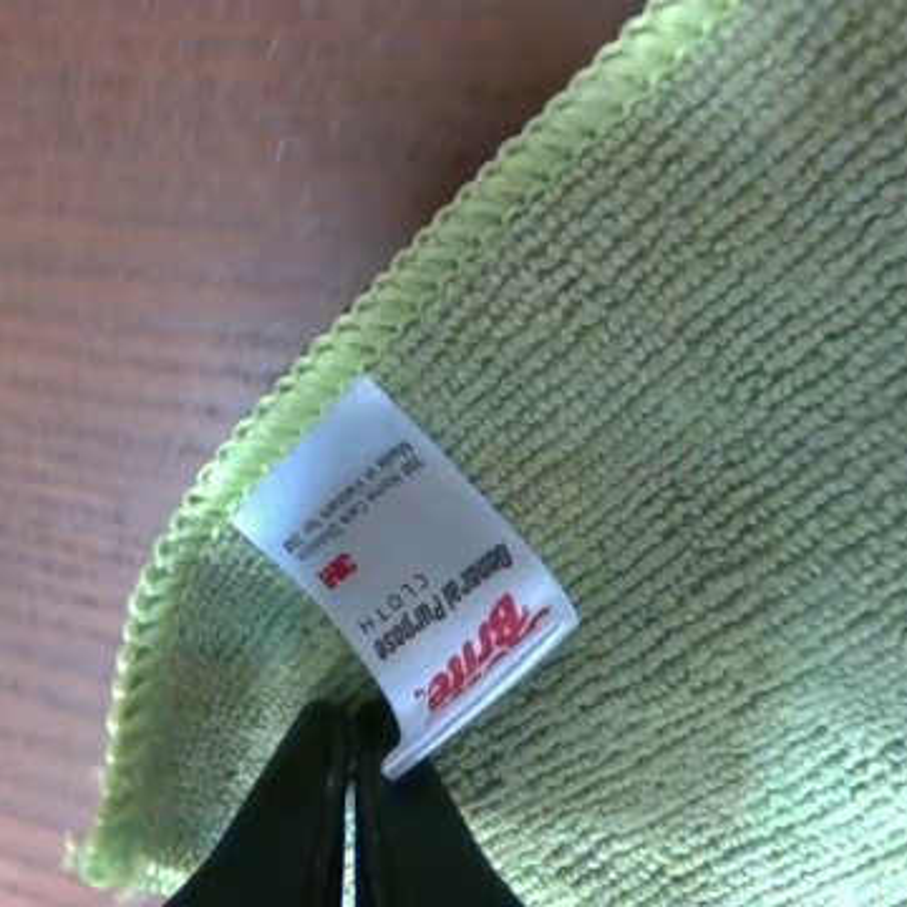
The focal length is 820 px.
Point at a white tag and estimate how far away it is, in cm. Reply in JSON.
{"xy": [401, 568], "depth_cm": 8.2}
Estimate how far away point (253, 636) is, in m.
0.09
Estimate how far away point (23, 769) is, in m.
0.12
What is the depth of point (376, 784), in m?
0.07
